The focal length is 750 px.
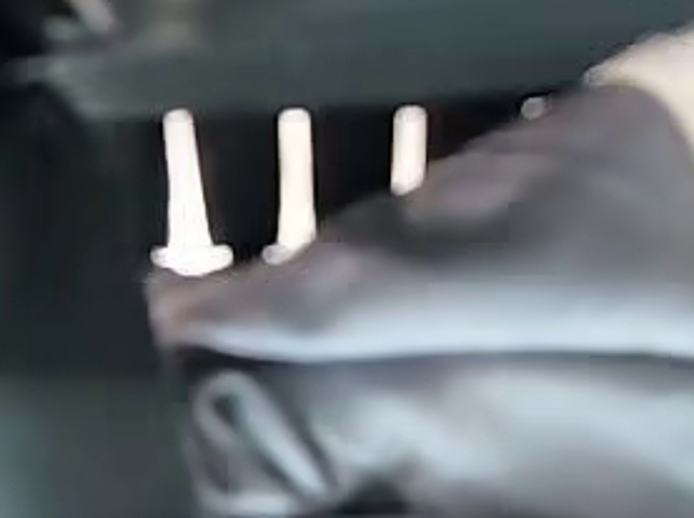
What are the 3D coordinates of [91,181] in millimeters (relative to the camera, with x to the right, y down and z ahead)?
(-24, -7, 71)

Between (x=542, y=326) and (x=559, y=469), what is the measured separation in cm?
2.1

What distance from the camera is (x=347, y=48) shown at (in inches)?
3.05

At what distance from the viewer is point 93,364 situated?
0.072 meters

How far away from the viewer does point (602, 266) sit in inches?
4.29

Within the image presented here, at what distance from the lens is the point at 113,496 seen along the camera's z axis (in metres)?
0.075

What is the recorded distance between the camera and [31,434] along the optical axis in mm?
68

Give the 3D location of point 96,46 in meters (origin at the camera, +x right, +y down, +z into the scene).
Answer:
(-0.023, -0.019, 0.069)

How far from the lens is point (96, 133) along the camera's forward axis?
7.3 cm

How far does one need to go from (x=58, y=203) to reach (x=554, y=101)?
3.18 inches

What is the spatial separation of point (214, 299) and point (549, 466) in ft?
0.175

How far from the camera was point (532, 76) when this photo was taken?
88 millimetres

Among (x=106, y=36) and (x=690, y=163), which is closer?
(x=106, y=36)

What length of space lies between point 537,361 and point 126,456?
60 mm

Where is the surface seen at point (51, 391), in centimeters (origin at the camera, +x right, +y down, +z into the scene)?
(-2.7, 1.2, 6.9)

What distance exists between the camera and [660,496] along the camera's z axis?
10.8cm

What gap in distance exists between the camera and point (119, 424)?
7.5cm

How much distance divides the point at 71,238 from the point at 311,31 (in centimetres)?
3.0
